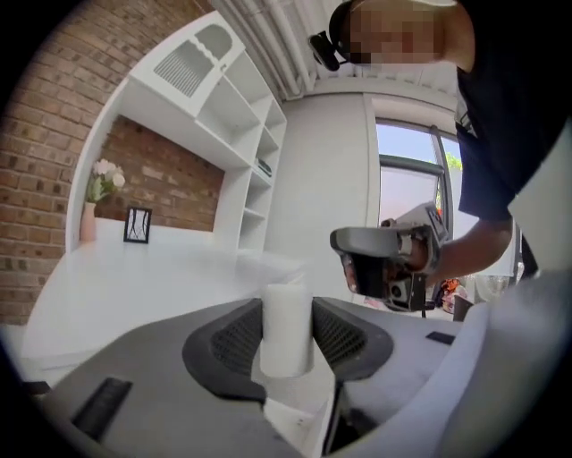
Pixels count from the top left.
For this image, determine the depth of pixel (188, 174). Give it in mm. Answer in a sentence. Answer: In this image, the depth of pixel (188, 174) is roughly 692 millimetres.
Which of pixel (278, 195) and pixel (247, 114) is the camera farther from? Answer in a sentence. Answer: Of pixel (278, 195) and pixel (247, 114), the one farther from the camera is pixel (278, 195).
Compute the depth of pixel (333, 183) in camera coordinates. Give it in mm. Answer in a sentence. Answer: The distance from the camera to pixel (333, 183) comes out to 1172 millimetres.
